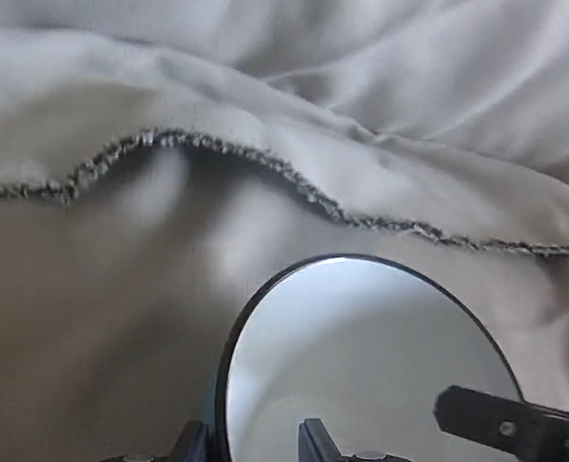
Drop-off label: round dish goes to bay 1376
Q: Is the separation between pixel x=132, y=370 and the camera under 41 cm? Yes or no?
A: yes
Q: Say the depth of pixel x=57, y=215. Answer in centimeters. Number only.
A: 24.8
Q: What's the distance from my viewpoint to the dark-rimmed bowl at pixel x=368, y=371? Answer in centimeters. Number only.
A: 19.9
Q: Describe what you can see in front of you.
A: Pale grey-beige fabric fills most of the view, with soft folds and a dark edge running across it. In front of it is a round, bowl-like object with a pale inside and a dark rim. Black gripper parts show along the bottom and at the lower right.
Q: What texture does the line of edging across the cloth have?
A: It looks fuzzy and rough, like thick stitching or a frayed edge.
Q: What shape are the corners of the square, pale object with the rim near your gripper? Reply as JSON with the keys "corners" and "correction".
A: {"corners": null, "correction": "The pale object with the rim is round, not square, so it has no corners."}
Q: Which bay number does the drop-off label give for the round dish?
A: The label gives bay 1376.
